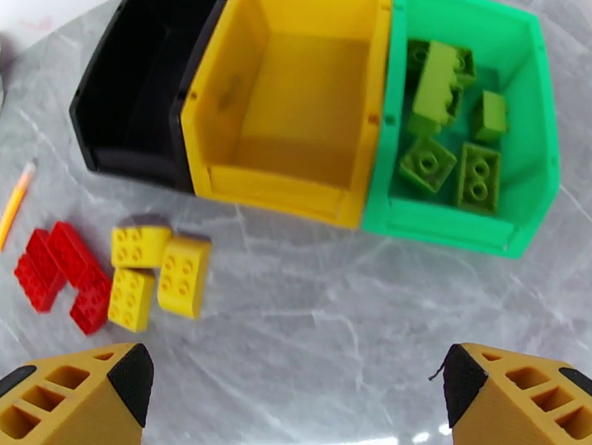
Between the yellow bin @ (282, 109) and the yellow brick @ (181, 283), the one farther from the gripper's fingertips is the yellow bin.
The yellow bin @ (282, 109) lies, in relation to the green brick @ (488, 114), on the left side of it in the image.
Taking the yellow brick @ (181, 283) as reference, the lime green lego @ (426, 165) appears on the right side in the photo.
